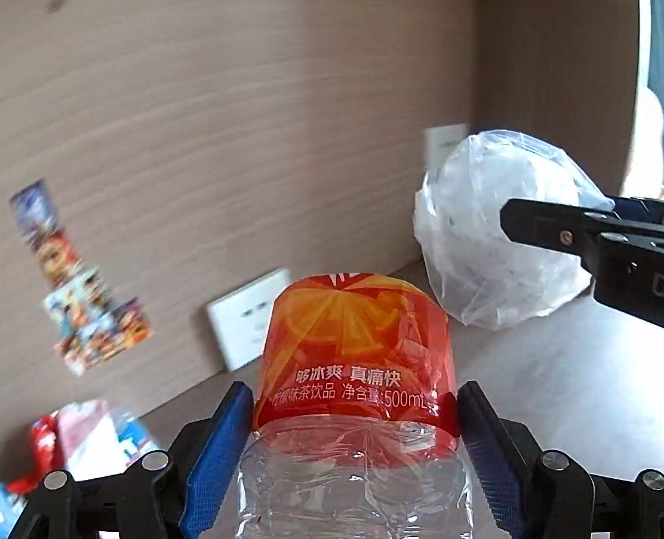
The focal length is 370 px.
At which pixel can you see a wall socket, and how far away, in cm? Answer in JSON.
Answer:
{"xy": [246, 319], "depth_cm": 35.2}

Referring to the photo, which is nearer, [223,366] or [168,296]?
[168,296]

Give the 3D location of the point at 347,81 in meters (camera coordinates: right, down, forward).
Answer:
(0.013, -0.183, 0.324)

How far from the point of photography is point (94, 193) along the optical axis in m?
0.225

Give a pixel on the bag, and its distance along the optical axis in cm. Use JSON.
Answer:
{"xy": [494, 235], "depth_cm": 13.6}

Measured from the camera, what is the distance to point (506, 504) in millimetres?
64

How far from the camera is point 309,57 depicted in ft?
0.946

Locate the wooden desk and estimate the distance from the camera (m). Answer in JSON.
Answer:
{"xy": [560, 378], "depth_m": 0.313}

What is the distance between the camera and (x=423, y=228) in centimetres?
15.6

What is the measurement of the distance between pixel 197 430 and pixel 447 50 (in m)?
0.471

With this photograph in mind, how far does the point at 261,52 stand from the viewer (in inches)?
10.28

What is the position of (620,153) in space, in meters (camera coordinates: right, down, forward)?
(0.334, -0.146, 0.319)

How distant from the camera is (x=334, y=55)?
0.303 meters

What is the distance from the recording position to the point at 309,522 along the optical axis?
73 millimetres

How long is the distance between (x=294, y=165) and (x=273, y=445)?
0.278 m

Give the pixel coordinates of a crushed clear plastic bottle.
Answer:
(355,396)

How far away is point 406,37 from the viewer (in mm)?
341

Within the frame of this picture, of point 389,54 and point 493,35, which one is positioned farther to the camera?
point 493,35

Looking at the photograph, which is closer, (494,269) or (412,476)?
(412,476)

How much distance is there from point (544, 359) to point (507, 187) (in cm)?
28.5

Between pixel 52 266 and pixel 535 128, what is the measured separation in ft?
1.757
